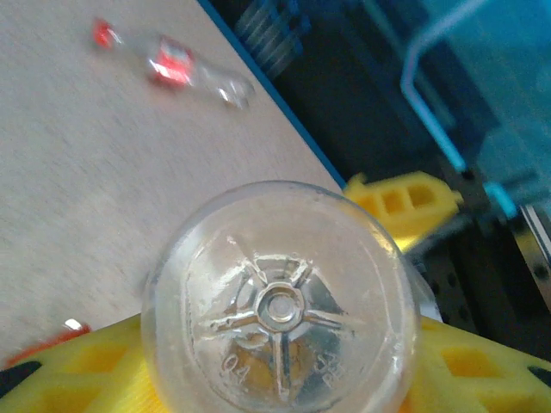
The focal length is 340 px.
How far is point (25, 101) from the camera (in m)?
0.39
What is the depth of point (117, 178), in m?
0.42
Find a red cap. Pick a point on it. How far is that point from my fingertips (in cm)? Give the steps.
Where the fingertips would meet: at (280, 329), depth ≈ 9.3 cm
Red cap: at (102, 30), depth ≈ 43.8 cm
Forward = object depth - fingertip depth = 43.8 - 9.3 = 34.5 cm
Right of the fingertips ≈ -23.1 cm
Down from the fingertips ≈ -26.6 cm
Total distance = √(forward² + right² + down²) = √(34.5² + (-23.1)² + (-26.6)²) = 49.3 cm
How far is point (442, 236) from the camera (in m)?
0.16
